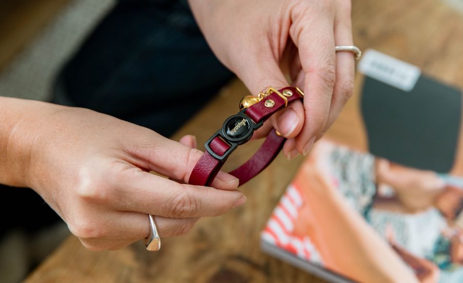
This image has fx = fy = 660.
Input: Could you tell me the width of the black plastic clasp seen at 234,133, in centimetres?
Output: 1.6
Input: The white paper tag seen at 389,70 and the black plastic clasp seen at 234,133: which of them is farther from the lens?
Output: white paper tag
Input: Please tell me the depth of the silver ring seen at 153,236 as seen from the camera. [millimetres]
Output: 352
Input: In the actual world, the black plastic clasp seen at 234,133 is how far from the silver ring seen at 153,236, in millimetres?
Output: 71
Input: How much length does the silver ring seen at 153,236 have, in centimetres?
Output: 1.9
